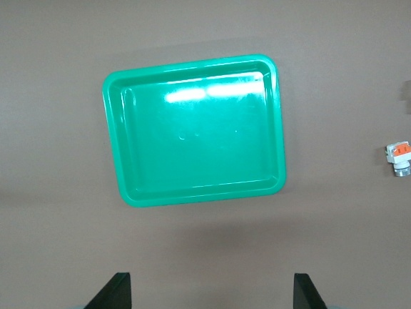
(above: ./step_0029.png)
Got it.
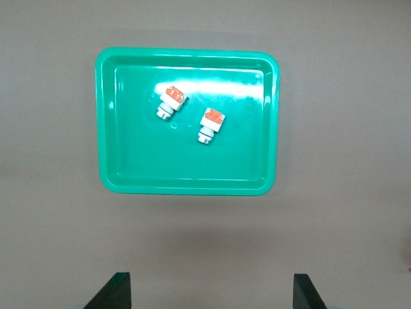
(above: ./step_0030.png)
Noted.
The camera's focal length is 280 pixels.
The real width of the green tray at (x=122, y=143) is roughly 33.5 centimeters.
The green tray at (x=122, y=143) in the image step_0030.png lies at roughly 54.3 centimeters from the camera.
